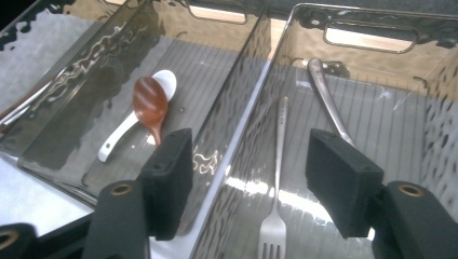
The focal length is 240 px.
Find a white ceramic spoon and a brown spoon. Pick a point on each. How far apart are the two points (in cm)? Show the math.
White ceramic spoon: pixel (164, 77), depth: about 29.0 cm
Brown spoon: pixel (150, 101), depth: about 26.9 cm
Gap across the image: about 3.5 cm
Depth gap = 29.0 - 26.9 = 2.1 cm
Distance = sqrt(gap across the image^2 + depth gap^2) = sqrt(3.5^2 + 2.1^2) = 4.1 cm
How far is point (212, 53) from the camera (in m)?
0.328
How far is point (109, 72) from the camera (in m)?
0.284
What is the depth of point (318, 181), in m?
0.091
